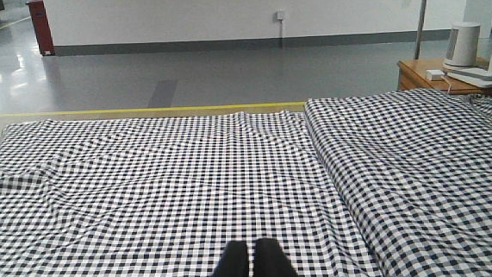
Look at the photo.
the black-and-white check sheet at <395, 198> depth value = 0.83 metres
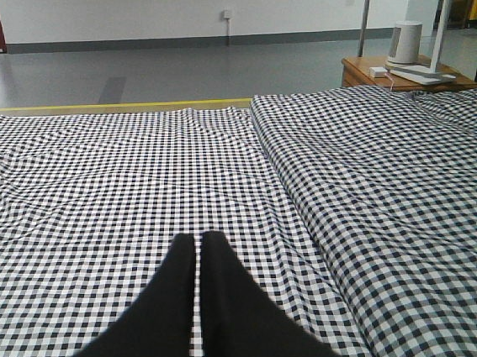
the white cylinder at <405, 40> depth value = 1.79 metres
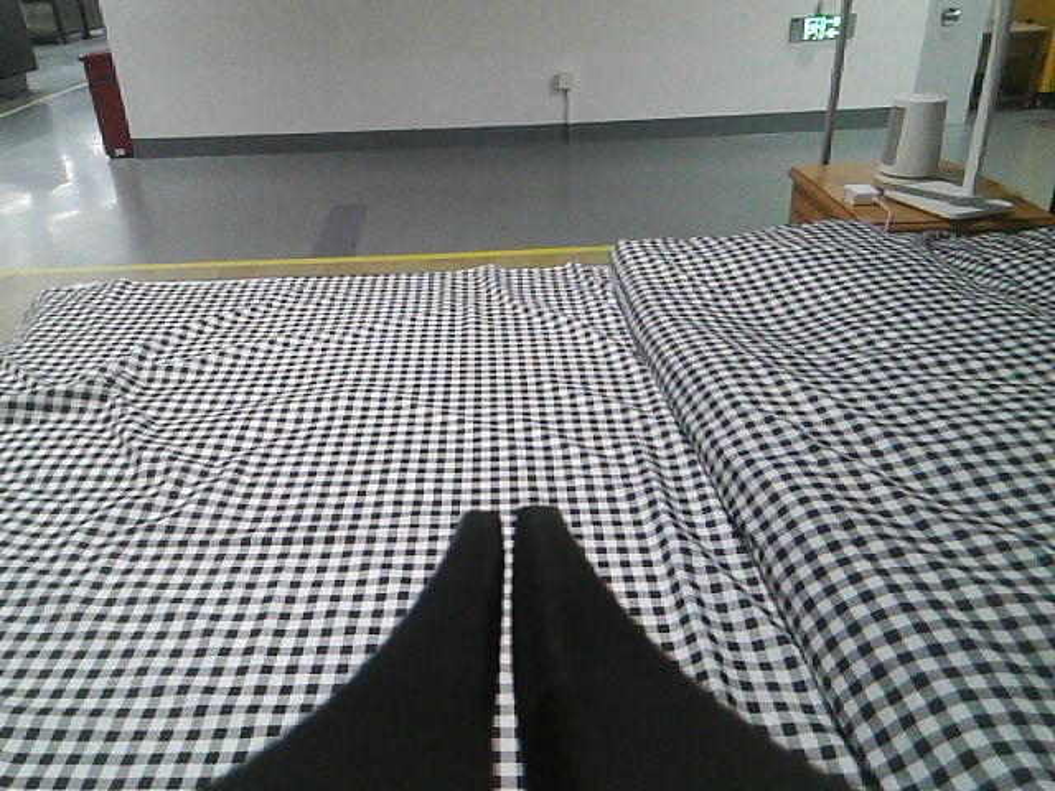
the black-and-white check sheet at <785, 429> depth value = 0.83 metres
